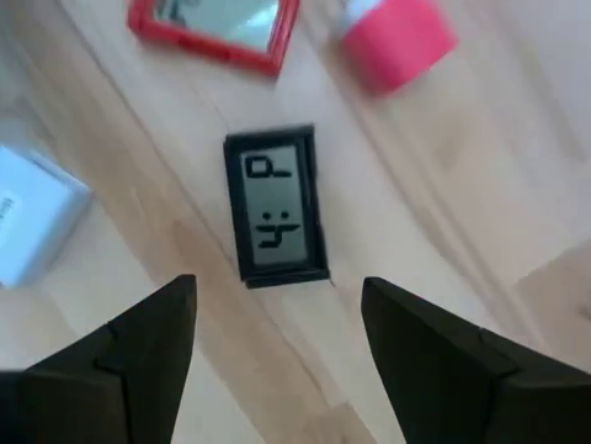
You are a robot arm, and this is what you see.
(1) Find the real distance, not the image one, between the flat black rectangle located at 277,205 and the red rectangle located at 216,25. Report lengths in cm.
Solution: 7.8 centimeters
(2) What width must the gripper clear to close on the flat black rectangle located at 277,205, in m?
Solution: 0.034 meters
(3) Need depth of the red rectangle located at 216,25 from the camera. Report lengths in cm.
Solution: 16.2 centimeters
